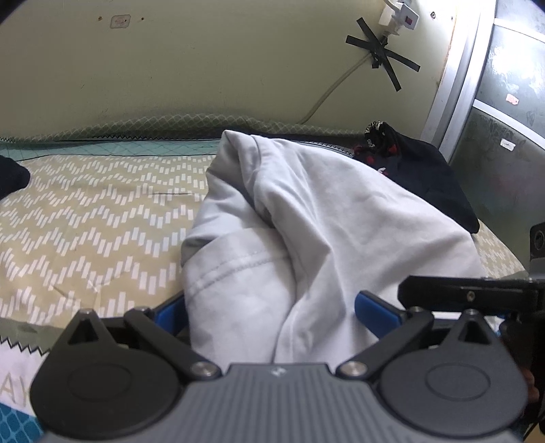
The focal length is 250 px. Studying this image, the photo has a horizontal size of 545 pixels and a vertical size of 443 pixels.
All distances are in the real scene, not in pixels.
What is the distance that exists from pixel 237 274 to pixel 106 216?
15.7cm

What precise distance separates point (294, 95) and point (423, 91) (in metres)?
0.382

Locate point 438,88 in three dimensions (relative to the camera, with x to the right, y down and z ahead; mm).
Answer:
(453, -410, 515)

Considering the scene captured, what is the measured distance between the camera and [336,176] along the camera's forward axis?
0.159m

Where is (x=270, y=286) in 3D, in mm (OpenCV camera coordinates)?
(-3, 25, 121)

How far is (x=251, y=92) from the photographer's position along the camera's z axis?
0.414 metres

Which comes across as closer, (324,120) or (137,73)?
(137,73)

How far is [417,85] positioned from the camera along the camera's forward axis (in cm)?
49.8

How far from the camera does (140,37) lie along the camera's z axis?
27.9cm

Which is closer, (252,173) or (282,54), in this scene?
(252,173)

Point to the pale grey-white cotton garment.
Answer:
(327, 232)

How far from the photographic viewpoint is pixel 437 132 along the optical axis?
1.821ft

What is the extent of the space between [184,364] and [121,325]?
0.040 m

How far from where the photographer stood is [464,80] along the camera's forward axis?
44.4cm

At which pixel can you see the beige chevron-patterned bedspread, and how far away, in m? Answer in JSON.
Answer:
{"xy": [89, 218], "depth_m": 0.183}

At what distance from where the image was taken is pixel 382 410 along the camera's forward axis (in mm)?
44

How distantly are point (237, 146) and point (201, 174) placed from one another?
142mm

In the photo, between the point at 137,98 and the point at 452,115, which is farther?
the point at 452,115

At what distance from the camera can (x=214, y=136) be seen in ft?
1.350
